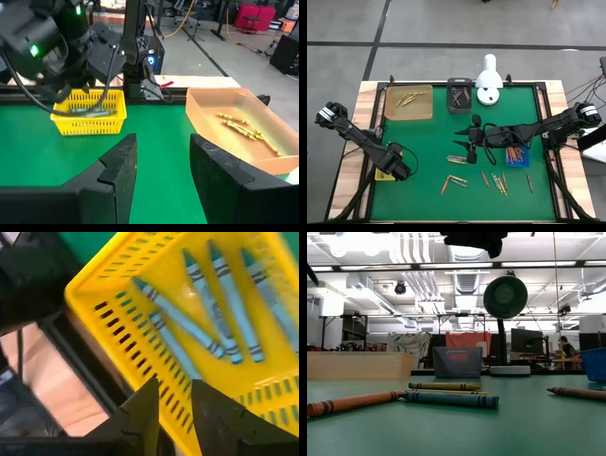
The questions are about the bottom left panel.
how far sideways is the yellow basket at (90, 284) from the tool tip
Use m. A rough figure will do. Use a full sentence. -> The horizontal offset in the image from the tool tip to the yellow basket at (90, 284) is 0.05 meters to the left.
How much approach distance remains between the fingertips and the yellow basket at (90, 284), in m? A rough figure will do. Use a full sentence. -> The approach-axis offset between the TCP and the yellow basket at (90, 284) is 0.05 meters.
